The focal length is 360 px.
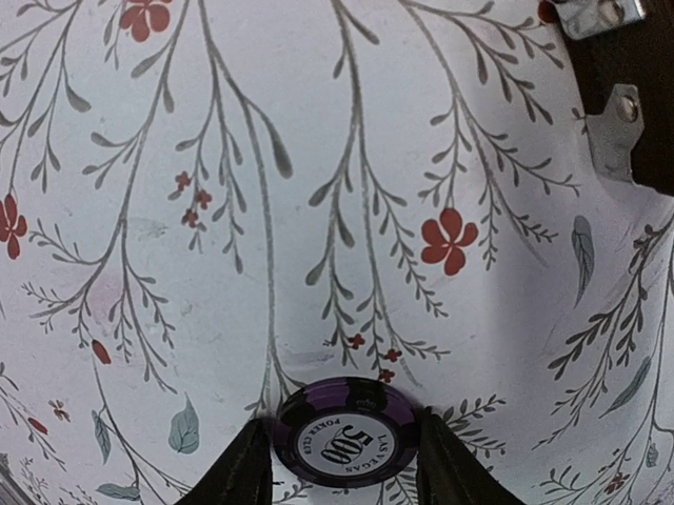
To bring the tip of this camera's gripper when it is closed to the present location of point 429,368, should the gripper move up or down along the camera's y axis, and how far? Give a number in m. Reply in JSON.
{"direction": "up", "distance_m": 0.022}

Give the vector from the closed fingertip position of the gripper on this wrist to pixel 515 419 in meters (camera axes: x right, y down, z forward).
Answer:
(0.053, 0.000, 0.000)

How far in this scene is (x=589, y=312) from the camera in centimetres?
8.3

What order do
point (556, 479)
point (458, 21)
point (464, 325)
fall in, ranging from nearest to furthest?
point (458, 21) → point (464, 325) → point (556, 479)

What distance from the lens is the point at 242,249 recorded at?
0.255 ft

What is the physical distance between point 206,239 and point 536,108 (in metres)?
0.080

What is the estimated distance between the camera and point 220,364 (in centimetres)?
8.7

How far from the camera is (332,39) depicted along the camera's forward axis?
0.065 meters

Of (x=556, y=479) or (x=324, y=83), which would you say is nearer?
(x=324, y=83)

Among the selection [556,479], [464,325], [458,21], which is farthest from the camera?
[556,479]

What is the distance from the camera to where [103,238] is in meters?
0.077

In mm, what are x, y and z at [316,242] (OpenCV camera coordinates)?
(-5, -2, 77)

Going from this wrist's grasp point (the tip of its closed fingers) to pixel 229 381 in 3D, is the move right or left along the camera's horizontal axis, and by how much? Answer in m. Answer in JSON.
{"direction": "left", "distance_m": 0.030}

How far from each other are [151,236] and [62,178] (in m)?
0.031

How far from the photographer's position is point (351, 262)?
0.079 metres

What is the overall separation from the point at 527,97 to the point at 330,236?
0.055 m

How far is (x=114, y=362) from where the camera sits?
0.088 metres

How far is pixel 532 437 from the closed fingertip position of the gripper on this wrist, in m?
0.064

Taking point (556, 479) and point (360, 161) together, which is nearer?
point (360, 161)

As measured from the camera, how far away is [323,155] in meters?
0.072

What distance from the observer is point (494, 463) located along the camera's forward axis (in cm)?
10.0

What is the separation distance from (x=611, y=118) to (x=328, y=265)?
71 millimetres

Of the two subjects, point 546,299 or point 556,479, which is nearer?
point 546,299

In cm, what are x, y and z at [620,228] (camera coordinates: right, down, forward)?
(7.6, -0.6, 7.6)

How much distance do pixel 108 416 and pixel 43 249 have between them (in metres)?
0.058

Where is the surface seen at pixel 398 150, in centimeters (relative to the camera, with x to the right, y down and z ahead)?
(1.2, -2.1, 7.2)

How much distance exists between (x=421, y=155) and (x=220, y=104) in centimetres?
4.4
